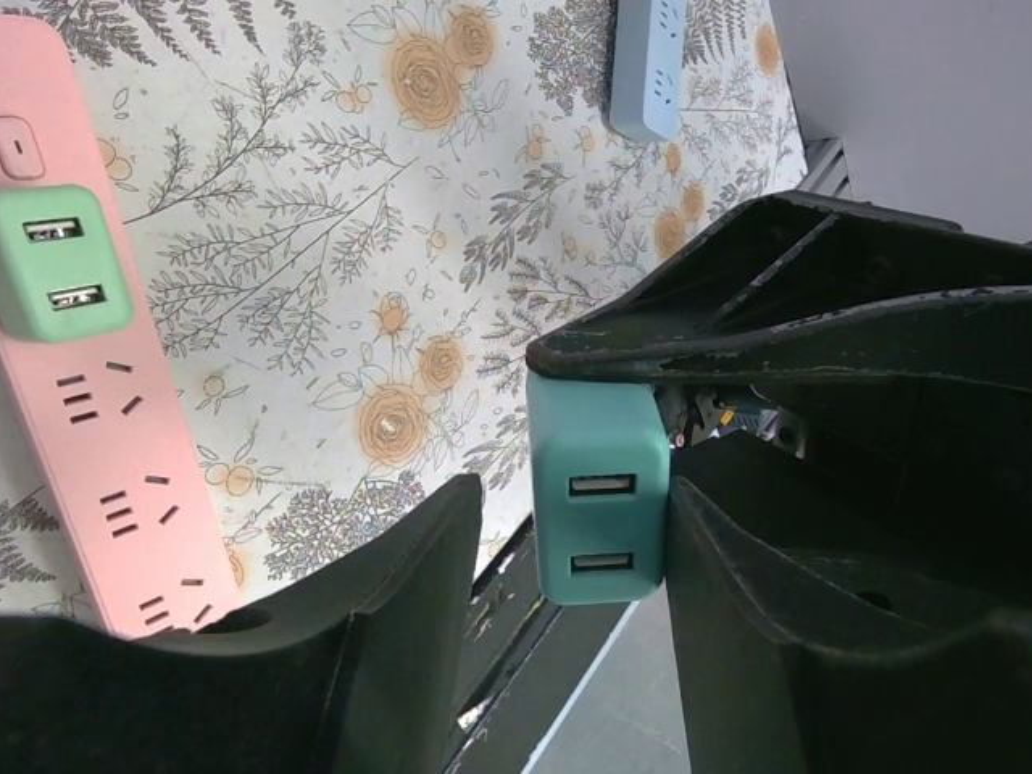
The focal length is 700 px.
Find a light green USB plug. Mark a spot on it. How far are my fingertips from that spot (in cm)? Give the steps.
Where the fingertips would meet: pixel (570, 482), depth ≈ 14.9 cm
Light green USB plug: pixel (37, 233), depth ≈ 17.9 cm
Ahead = object depth − fingertip depth = 17.9 − 14.9 = 3.0 cm
Right of the fingertips ≈ -13.9 cm
Down from the fingertips ≈ -6.1 cm
Distance = √(ahead² + right² + down²) = √(3.0² + (-13.9)² + (-6.1)²) = 15.5 cm
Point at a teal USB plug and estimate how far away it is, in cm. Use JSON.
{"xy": [599, 436], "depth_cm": 12.6}
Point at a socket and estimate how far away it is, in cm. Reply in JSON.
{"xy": [655, 92], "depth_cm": 44.0}
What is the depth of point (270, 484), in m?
0.304
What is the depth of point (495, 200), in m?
0.384
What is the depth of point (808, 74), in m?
0.682
